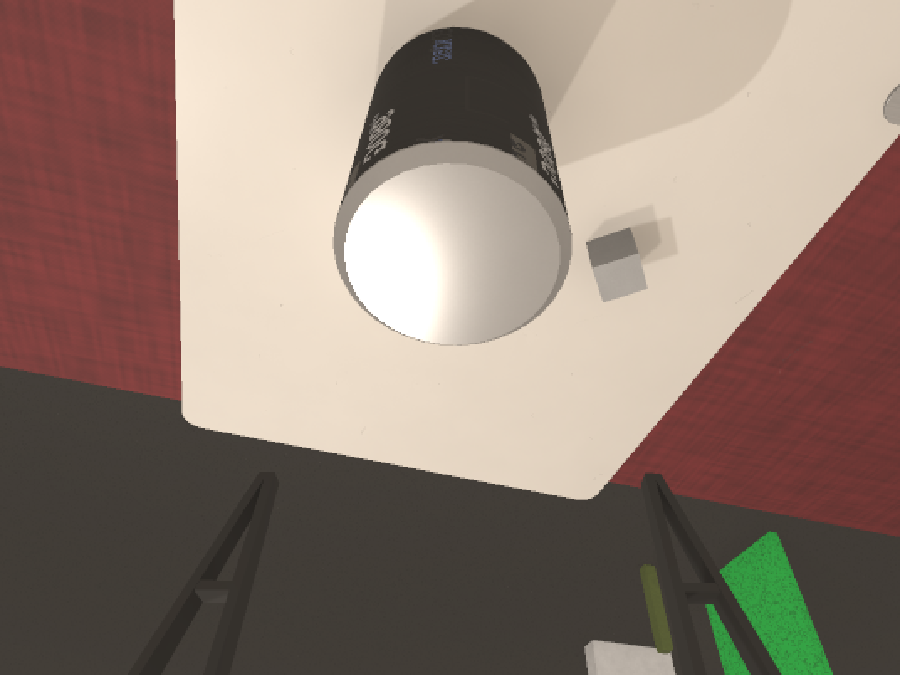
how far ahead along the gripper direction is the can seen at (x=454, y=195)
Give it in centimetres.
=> Around 8.0 cm to go.
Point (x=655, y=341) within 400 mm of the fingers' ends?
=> Yes
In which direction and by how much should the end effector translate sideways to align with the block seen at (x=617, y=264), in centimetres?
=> Should be 7.2 cm right.
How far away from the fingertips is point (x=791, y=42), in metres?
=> About 0.233 m straight-line.
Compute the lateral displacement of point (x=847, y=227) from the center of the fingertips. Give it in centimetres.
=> Looks like 19.0 cm right.
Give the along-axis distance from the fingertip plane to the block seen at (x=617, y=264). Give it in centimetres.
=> Something like 16.8 cm.
